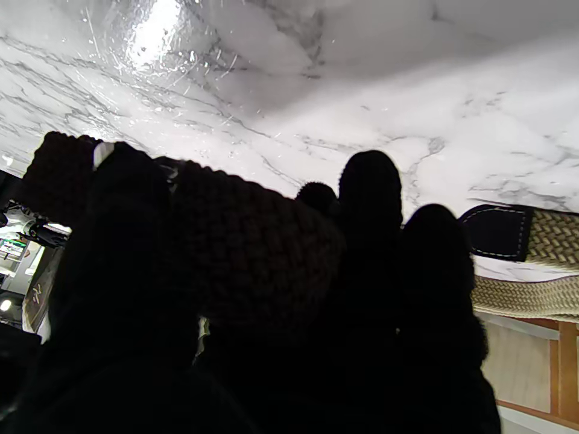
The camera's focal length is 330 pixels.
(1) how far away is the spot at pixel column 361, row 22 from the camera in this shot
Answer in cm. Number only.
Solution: 12.0
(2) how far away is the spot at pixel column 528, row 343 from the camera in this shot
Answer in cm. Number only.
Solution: 44.9
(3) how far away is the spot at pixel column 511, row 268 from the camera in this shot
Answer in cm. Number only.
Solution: 29.9
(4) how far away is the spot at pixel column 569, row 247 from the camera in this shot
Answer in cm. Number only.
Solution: 18.5
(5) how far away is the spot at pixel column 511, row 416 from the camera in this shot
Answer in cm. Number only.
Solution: 41.7
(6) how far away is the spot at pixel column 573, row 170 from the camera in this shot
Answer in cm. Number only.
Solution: 15.7
